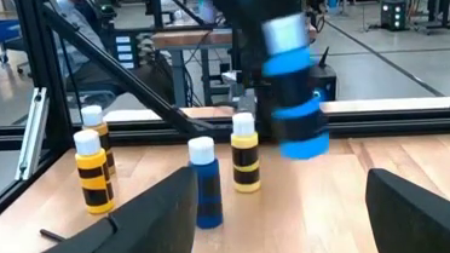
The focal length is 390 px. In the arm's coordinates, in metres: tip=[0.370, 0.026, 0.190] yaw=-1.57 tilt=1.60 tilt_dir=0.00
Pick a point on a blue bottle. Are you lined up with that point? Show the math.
Blue bottle: at (205, 164)
Going straight down, the gripper lands: below the image
Error right in the image ~ -0.066 m
Error up in the image ~ 0.280 m
Image right, in the arm's axes = (cos(yaw), sin(yaw)) = (cos(-1.57), sin(-1.57)) = (0.001, -1.000)
Image up, in the arm's axes = (-sin(yaw), cos(yaw)) = (1.000, 0.001)
Move = error right * image right + error up * image up = -0.066 * (0.001, -1.000) + 0.280 * (1.000, 0.001) = (0.280, 0.066) m
Target = tip + move = (0.370, 0.026) + (0.280, 0.066) = (0.650, 0.092) m
Distance to move = sqrt(0.280**2 + 0.066**2) = 0.288 m
Lined up (within 0.02 m)? 0.288 >= 0.02, so no
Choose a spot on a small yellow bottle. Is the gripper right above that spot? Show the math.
Small yellow bottle: at (244, 139)
Going straight down, the gripper lands: below the image
Error right in the image ~ -0.025 m
Error up in the image ~ 0.351 m
Image right, in the arm's axes = (cos(yaw), sin(yaw)) = (cos(-1.57), sin(-1.57)) = (0.001, -1.000)
Image up, in the arm's axes = (-sin(yaw), cos(yaw)) = (1.000, 0.001)
Move = error right * image right + error up * image up = -0.025 * (0.001, -1.000) + 0.351 * (1.000, 0.001) = (0.351, 0.025) m
Target = tip + move = (0.370, 0.026) + (0.351, 0.025) = (0.721, 0.051) m
Distance to move = sqrt(0.351**2 + 0.025**2) = 0.352 m
Lined up (within 0.02 m)? 0.352 >= 0.02, so no
